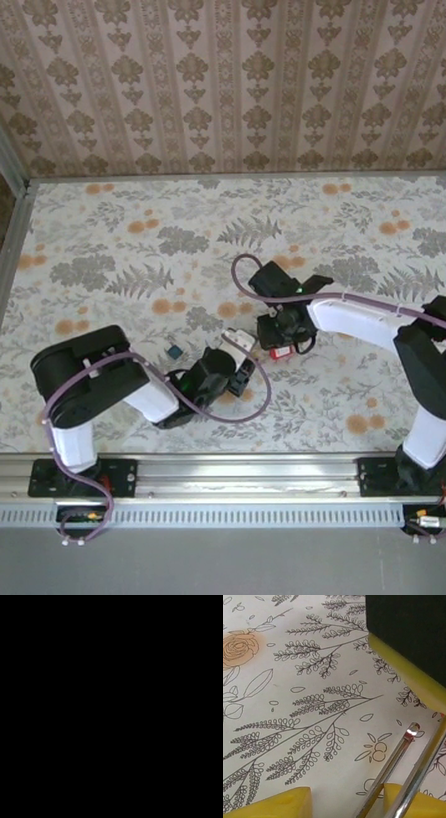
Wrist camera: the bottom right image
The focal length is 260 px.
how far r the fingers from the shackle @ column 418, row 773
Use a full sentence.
The distance separating the shackle @ column 418, row 773 from the fingertips is 2.9 cm.

